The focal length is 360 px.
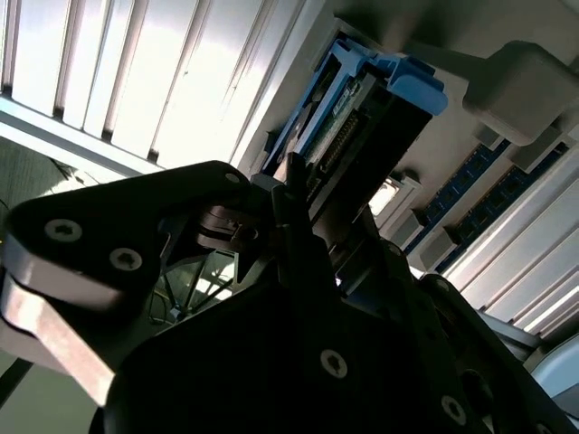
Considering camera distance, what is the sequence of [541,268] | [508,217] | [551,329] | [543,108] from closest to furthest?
[543,108], [508,217], [541,268], [551,329]

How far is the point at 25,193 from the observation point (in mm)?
1270

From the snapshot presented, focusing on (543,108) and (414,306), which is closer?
(414,306)

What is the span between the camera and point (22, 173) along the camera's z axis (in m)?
1.230

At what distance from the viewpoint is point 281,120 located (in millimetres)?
277

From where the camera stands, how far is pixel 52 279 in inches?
2.54

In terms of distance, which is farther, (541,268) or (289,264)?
(541,268)

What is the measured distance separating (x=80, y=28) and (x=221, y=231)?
0.238 meters

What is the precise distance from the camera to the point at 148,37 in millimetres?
255

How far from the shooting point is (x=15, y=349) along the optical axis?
7.7 cm

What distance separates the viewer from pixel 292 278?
8.1 centimetres

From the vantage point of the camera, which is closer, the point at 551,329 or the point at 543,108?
the point at 543,108

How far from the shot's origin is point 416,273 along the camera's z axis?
35.2cm

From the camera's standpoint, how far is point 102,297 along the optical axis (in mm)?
65

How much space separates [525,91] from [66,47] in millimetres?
292

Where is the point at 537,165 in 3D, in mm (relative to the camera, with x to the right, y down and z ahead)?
(184, -37, 262)

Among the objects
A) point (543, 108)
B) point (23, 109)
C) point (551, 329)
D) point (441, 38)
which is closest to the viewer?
point (543, 108)

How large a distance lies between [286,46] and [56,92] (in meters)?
0.183

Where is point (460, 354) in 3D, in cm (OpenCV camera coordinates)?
(5.1, 4.2, 10.6)

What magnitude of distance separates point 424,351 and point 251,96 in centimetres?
23.6

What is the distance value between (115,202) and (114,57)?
0.758 ft

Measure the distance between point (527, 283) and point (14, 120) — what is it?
0.489 metres

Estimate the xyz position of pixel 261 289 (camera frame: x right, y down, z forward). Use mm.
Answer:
(-7, 18, 85)
